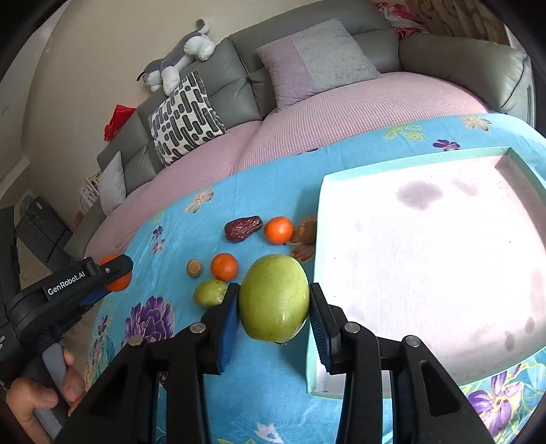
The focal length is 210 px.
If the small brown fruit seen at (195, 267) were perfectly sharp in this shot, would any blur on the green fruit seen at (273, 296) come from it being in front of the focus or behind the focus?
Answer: in front of the focus
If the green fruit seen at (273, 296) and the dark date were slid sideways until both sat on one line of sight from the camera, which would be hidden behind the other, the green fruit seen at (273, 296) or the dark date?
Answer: the dark date
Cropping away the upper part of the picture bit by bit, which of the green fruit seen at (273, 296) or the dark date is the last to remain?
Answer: the green fruit
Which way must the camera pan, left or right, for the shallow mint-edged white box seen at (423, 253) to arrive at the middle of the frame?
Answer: right
